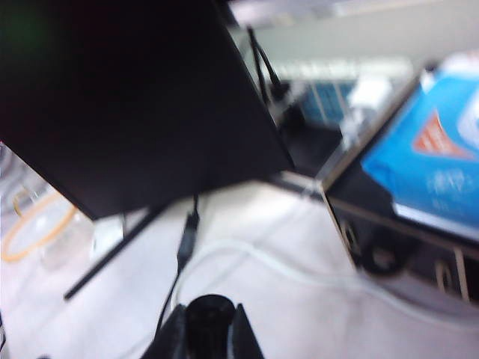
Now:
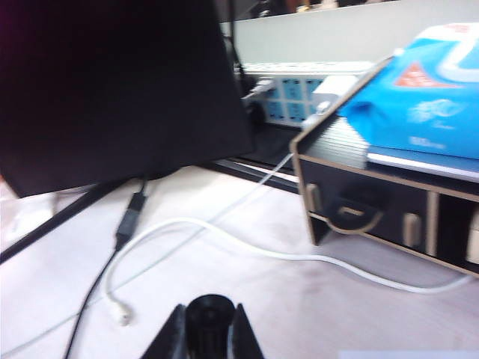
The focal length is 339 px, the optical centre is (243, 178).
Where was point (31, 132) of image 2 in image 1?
[93, 173]
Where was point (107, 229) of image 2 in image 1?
[170, 248]
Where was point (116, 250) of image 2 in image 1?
[179, 270]
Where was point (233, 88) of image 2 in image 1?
[263, 119]
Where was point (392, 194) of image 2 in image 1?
[421, 247]
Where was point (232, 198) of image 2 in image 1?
[277, 214]
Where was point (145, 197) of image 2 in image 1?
[198, 216]
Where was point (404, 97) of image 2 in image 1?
[421, 166]
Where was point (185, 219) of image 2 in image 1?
[235, 238]
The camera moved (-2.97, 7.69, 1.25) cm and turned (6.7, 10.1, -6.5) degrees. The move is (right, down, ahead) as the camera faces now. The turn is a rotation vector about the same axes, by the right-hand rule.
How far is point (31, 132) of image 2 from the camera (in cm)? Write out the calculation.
In image 1: (93, 173)
Lens distortion: small
With the camera's turn undone = (93, 173) rotated by (-6.7, -10.1, 6.5) degrees = (14, 192)
Disparity in y = 192 - 132 = 60 px
Pixels from centre = 192 - 178 = 14 px
Depth = (focal length * move down - pixels from centre * move ahead) / disparity = (339 * 7.69 - 14 * 1.25) / 60 = (2606.91 - 17.5) / 60 = 2589.41 / 60 = 43.2 cm
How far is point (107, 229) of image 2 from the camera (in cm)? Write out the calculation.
In image 1: (170, 248)
Lens distortion: small
With the camera's turn undone = (170, 248) rotated by (-6.7, -10.1, 6.5) degrees = (90, 283)
Disparity in y = 283 - 229 = 54 px
Pixels from centre = 283 - 178 = 105 px
Depth = (focal length * move down - pixels from centre * move ahead) / disparity = (339 * 7.69 - 105 * 1.25) / 54 = (2606.91 - 131.25) / 54 = 2475.66 / 54 = 45.8 cm
